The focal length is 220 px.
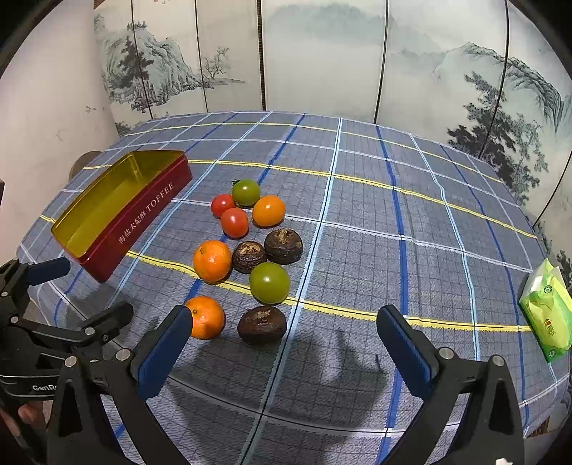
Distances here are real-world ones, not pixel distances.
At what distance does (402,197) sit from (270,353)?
286mm

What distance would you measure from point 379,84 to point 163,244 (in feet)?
3.016

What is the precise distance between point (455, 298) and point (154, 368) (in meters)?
0.275

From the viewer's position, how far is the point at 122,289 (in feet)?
0.665

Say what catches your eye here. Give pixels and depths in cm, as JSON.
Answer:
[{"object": "red toffee tin", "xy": [143, 215], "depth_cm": 25.5}, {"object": "dark brown wrinkled fruit", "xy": [262, 324], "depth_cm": 15.9}, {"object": "plaid tablecloth", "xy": [358, 250], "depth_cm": 23.7}, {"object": "mandarin", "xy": [206, 317], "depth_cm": 16.2}]

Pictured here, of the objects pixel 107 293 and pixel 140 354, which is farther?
pixel 107 293

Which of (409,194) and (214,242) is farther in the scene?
(409,194)

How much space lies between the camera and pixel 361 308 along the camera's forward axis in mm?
193

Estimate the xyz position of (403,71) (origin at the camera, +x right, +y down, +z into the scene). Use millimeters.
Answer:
(462, -666, 561)

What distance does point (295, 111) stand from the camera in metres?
0.849

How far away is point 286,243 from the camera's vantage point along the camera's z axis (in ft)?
0.707

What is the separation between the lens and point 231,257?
0.693 feet

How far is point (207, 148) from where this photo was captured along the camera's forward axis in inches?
16.45

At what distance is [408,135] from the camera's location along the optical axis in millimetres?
492

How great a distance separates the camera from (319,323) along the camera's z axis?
0.608ft

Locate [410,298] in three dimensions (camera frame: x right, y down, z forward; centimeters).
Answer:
(13.0, 5.7, 19.3)

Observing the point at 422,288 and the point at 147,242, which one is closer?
the point at 422,288

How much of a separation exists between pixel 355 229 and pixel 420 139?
0.468 m
